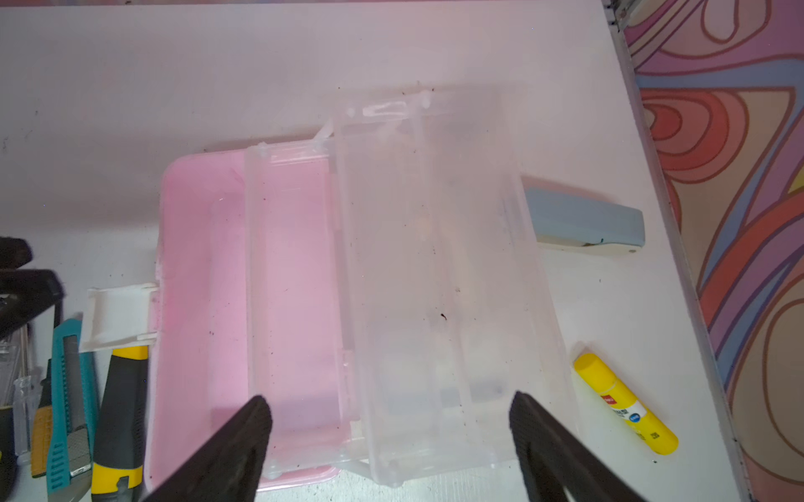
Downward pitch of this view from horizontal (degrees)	75
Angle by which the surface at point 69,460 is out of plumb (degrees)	68
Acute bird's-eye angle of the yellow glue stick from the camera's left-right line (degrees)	47
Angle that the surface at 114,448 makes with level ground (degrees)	3
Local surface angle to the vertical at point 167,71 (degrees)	90
